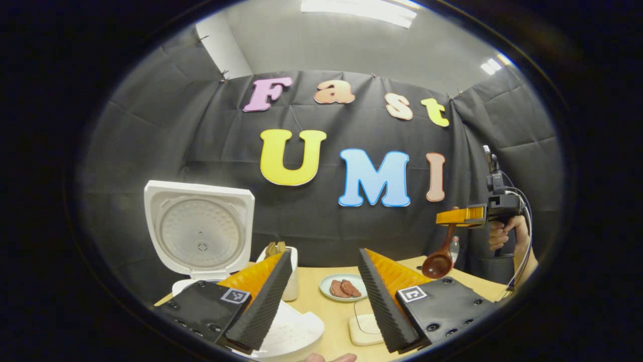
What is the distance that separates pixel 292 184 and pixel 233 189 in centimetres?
47.6

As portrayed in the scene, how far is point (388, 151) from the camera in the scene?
0.807 m

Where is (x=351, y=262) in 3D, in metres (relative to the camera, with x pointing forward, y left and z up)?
(0.766, -0.162, -0.472)

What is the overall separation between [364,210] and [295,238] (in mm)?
386

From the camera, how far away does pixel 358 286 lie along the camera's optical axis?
54.3 cm

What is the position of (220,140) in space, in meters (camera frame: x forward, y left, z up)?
(0.777, 0.597, 0.302)

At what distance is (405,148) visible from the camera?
0.801 meters

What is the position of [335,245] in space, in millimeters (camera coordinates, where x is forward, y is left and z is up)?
(771, -69, -350)

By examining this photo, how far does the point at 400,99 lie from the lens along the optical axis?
0.845 meters

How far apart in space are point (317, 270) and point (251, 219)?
1.877 feet

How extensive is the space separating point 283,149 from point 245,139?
0.794 feet

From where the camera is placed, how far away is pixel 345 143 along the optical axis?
0.820 meters

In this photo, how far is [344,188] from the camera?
796mm

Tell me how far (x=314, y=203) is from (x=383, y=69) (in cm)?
213.7

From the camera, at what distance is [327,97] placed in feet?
2.846

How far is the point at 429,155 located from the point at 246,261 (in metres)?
1.026

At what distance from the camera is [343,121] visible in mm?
838

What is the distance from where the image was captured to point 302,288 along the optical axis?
541 millimetres
